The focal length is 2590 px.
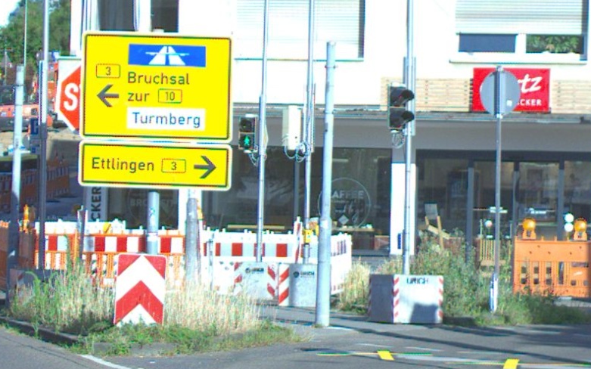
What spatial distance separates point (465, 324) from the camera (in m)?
32.7

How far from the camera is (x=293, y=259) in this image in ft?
139

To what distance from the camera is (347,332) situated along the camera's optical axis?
30.1 meters

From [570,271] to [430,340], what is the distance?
1349 cm

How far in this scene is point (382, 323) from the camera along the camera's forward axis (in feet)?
106

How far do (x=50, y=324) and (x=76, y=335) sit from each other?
1.69 meters

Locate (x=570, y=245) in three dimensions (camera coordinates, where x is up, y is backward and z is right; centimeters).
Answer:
(-99, -4245, 450)

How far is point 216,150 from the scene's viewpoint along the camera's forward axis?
95.6 feet

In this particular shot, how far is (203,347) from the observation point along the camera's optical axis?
1030 inches

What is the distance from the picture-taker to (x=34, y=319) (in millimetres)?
31067

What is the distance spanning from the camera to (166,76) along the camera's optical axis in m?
29.1

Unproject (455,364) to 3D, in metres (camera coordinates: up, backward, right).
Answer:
(-1.77, -25.75, 1.59)

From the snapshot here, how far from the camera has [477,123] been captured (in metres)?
47.8

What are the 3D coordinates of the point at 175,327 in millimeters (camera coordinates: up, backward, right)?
(-1482, -26900, -1240)
